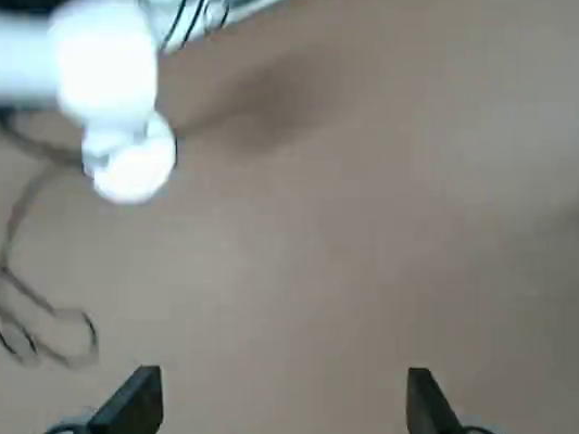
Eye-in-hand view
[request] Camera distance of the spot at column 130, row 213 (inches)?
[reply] 24.8 inches
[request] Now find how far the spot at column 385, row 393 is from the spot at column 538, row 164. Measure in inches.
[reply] 15.1 inches
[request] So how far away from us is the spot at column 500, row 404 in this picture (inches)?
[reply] 22.0 inches
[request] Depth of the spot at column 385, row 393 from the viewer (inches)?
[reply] 22.8 inches
